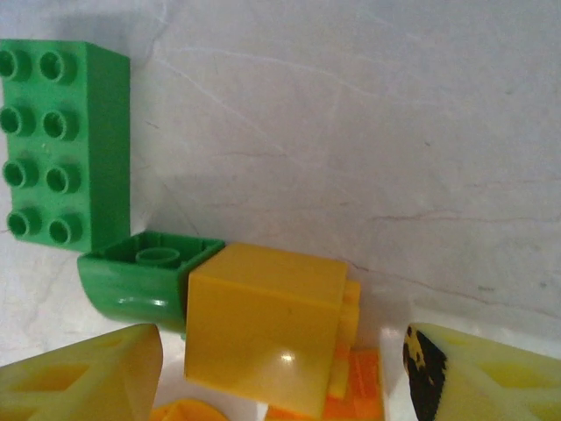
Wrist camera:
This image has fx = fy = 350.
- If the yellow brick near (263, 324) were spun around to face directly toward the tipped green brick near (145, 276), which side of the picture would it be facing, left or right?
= left
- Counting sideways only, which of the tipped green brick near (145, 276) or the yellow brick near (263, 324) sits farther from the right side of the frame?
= the tipped green brick
